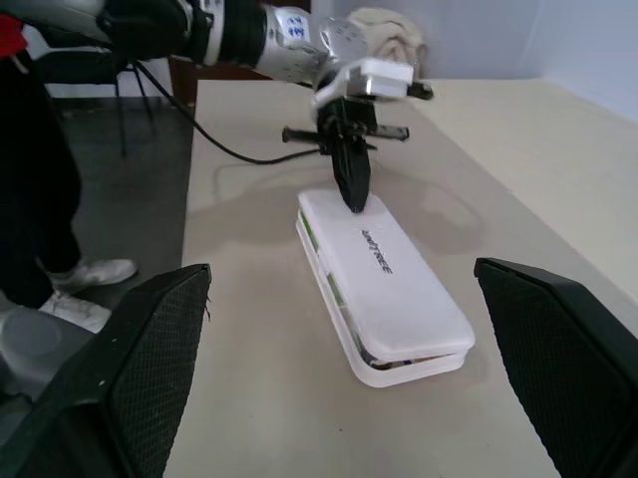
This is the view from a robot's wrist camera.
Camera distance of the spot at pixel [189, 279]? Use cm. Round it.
9 centimeters.
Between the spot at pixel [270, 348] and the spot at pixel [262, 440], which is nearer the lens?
The spot at pixel [262, 440].
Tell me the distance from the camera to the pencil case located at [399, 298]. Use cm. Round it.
30 centimeters.
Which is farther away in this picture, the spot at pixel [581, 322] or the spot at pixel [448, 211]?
The spot at pixel [448, 211].
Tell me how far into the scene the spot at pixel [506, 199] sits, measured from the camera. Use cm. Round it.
49 centimeters.
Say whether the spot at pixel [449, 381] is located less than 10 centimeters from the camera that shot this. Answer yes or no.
No.
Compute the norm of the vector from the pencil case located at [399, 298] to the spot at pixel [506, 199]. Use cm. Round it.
27 centimeters.
